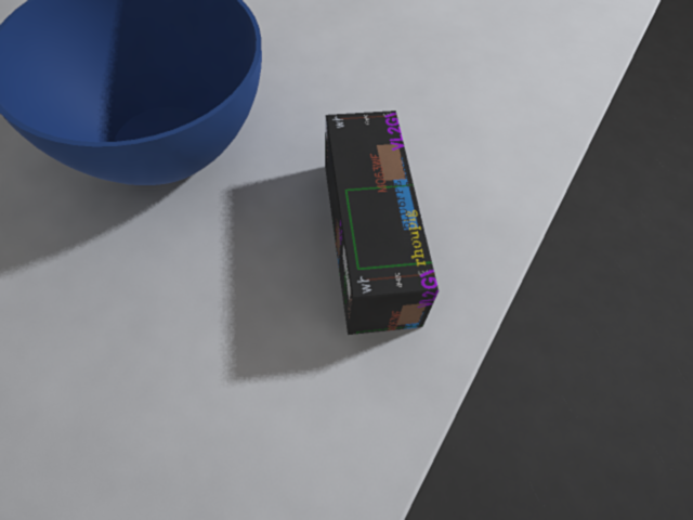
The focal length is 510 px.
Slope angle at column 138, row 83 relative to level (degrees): 52°
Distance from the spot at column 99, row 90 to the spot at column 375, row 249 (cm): 23.9 cm
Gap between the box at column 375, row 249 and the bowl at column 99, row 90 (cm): 4.4 cm
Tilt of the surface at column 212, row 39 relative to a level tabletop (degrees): 65°
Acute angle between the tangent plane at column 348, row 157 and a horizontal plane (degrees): 0°
